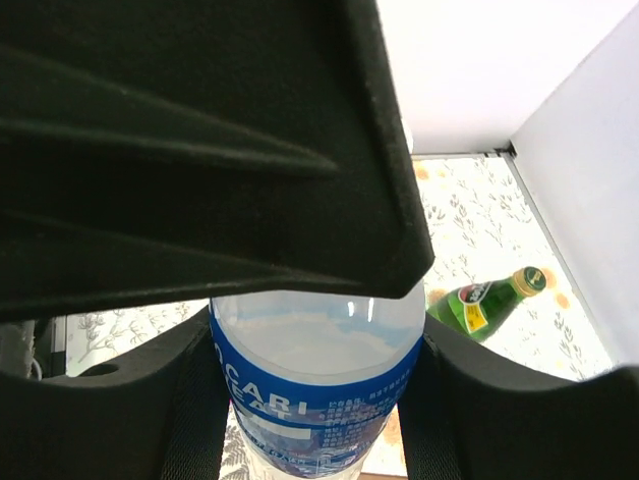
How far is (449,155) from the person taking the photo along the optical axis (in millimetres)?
708

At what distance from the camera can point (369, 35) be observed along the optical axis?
0.136ft

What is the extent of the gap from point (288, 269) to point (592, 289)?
0.717 m

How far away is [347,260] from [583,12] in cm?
65.8

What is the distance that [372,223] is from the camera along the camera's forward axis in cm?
6.4

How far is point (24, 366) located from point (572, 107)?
2.587 ft

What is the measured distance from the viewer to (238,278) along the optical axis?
0.062 meters

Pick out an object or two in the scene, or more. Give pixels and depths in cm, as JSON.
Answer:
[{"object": "blue label", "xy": [310, 411], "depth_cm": 9.2}]

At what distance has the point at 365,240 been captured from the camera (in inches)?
2.61

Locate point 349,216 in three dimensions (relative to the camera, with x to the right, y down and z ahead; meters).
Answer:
(0.005, -0.004, 0.062)

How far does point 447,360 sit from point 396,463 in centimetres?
43.1

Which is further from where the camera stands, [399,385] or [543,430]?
[399,385]

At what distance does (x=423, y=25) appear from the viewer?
492mm

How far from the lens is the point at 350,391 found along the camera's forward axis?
0.292 feet

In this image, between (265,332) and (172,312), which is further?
(172,312)

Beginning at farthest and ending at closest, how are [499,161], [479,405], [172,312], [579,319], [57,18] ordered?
1. [499,161]
2. [579,319]
3. [172,312]
4. [479,405]
5. [57,18]

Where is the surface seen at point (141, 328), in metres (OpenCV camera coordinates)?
(-0.198, 0.099, 0.441)

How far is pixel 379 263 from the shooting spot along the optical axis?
7.1 centimetres
